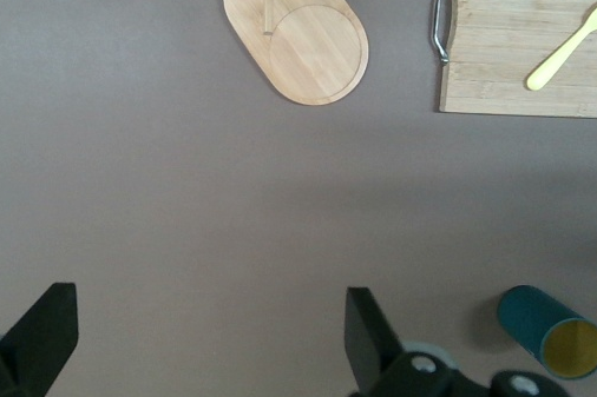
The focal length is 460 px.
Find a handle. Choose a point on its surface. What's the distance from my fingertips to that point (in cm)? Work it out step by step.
Where the fingertips would meet: at (212, 312), depth ≈ 16.4 cm
Handle: at (550, 66), depth ≈ 58.7 cm
Ahead = object depth - fingertip depth = 58.7 - 16.4 = 42.3 cm
Right of the fingertips ≈ 41.1 cm
Down from the fingertips ≈ -15.7 cm
Total distance = √(ahead² + right² + down²) = √(42.3² + 41.1² + (-15.7)²) = 61.0 cm
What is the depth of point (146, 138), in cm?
60.3
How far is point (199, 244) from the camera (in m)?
0.623
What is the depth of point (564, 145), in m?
0.620
